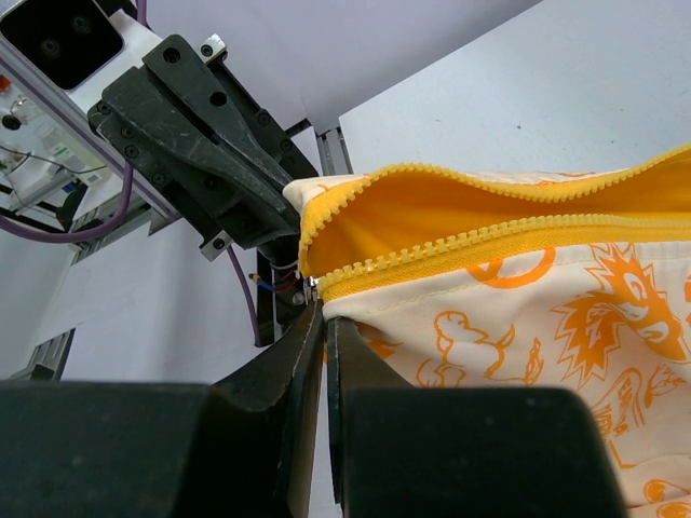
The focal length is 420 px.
<question>How far is the surface at (x=505, y=141) from where the picture was taken?
Options: 48.9 cm | 10.6 cm | 22.8 cm</question>
<answer>48.9 cm</answer>
<question>Say the depth of the yellow zipper at pixel (x=454, y=248).
Options: 28.7 cm | 61.6 cm | 6.2 cm | 13.4 cm</question>
<answer>13.4 cm</answer>
<question>Which lies at the greater depth: the surface at (x=149, y=138) or the surface at (x=4, y=152)?
Options: the surface at (x=4, y=152) | the surface at (x=149, y=138)</question>
<answer>the surface at (x=4, y=152)</answer>
<question>How far does the surface at (x=358, y=283) lie from the point of view of this shot?
Options: 13.2 cm | 26.2 cm</question>
<answer>13.2 cm</answer>
